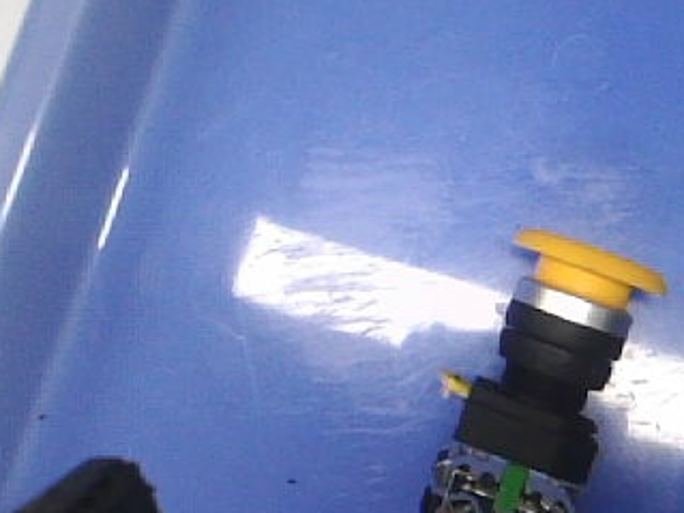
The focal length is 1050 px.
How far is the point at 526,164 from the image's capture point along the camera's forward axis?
279 mm

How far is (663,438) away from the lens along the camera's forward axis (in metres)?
0.264

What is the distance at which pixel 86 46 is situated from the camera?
0.898 feet

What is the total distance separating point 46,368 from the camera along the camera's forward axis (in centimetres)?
28.6

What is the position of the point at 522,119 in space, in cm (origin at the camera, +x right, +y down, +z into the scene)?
(4.8, -3.7, 28.1)

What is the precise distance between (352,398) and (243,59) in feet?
0.320

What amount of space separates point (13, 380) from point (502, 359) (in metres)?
0.125

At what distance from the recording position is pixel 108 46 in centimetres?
27.8

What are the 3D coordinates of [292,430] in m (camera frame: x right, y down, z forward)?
(-0.013, 0.046, 0.278)

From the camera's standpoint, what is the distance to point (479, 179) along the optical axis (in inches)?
11.04

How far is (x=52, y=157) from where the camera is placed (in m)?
0.273

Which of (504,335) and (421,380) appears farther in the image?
(421,380)

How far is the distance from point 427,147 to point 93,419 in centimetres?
11.3

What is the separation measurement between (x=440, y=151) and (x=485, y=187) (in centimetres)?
1.6

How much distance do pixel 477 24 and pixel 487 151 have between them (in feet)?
0.116

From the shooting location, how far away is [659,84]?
0.904ft

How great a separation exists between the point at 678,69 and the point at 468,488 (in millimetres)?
125

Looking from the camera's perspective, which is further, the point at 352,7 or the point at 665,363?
the point at 352,7

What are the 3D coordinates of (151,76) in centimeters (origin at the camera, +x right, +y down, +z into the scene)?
(-5.0, -4.8, 29.0)

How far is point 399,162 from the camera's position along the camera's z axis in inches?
11.19

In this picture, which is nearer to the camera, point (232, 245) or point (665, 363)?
point (665, 363)
